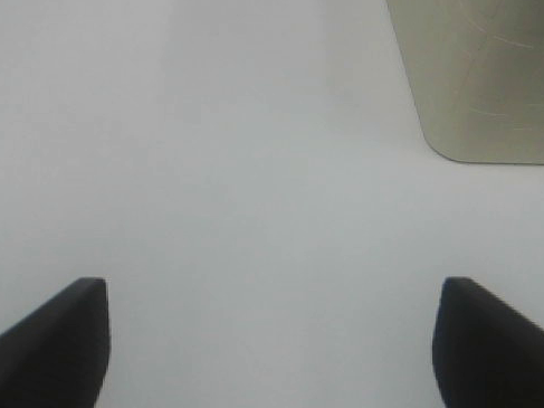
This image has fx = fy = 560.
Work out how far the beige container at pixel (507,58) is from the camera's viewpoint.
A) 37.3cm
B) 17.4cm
A)
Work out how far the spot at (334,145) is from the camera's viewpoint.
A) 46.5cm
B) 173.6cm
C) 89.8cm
A)
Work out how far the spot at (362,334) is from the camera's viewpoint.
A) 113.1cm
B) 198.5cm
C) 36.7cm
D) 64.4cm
C)
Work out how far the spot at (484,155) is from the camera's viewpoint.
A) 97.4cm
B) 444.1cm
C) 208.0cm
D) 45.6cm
D)
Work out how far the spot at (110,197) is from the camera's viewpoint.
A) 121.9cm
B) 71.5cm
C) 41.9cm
C)
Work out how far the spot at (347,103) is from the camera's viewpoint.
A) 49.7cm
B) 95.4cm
A)
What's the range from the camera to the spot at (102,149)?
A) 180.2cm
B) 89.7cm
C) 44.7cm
C)
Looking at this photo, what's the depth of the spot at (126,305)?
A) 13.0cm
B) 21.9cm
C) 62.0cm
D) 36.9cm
D)
